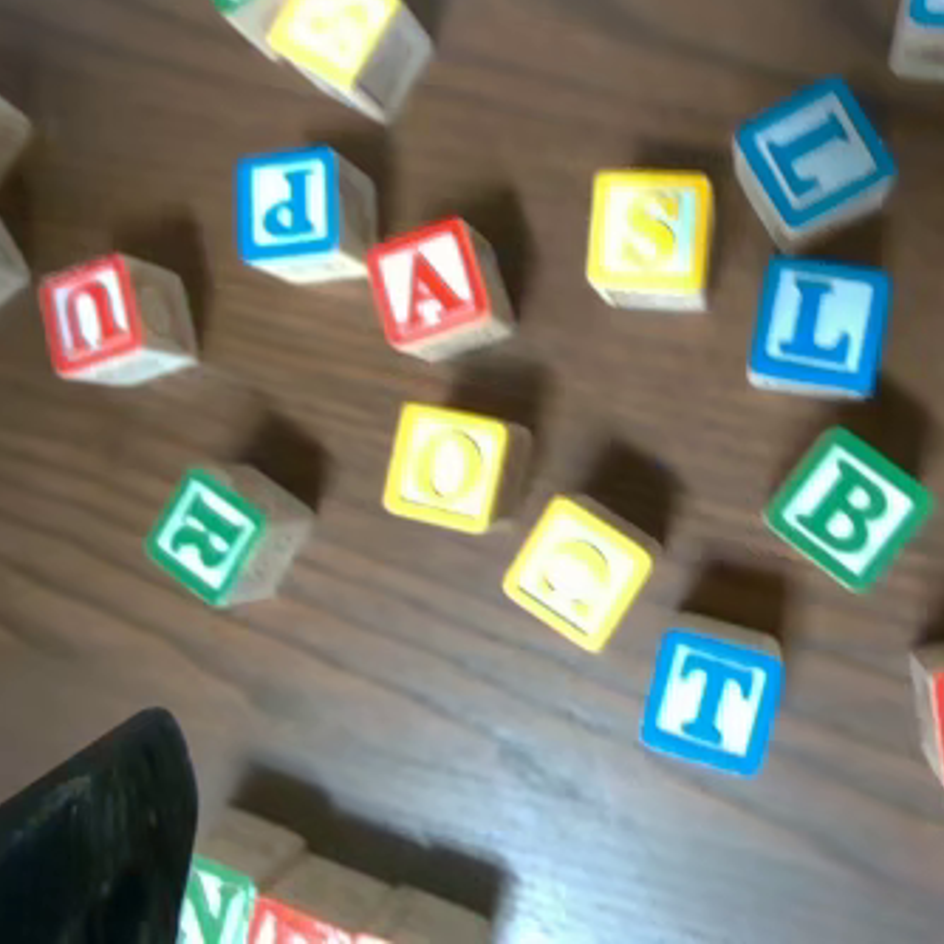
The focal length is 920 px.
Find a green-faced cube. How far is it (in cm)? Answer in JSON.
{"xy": [236, 524], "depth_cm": 25.6}
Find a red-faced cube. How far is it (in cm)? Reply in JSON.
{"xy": [436, 281], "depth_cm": 24.7}
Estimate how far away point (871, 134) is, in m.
0.225
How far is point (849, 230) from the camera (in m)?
0.254
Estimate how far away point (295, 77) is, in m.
0.292
